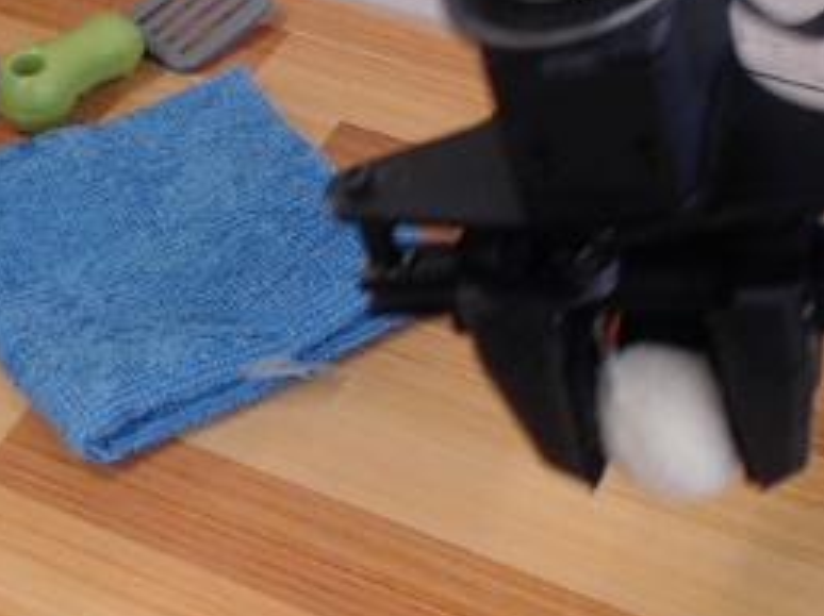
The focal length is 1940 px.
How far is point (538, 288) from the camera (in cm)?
32.9
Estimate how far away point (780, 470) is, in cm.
34.2
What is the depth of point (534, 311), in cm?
32.6
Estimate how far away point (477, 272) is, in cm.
33.1
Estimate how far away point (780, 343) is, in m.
0.316
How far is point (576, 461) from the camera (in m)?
0.355
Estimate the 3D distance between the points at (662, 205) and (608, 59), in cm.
3.0
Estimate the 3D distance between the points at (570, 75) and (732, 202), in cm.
3.6
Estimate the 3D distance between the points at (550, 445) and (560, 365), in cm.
2.2
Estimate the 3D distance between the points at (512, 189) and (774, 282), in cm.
4.5
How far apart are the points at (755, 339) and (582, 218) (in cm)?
3.5
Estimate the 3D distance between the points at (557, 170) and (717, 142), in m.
0.029
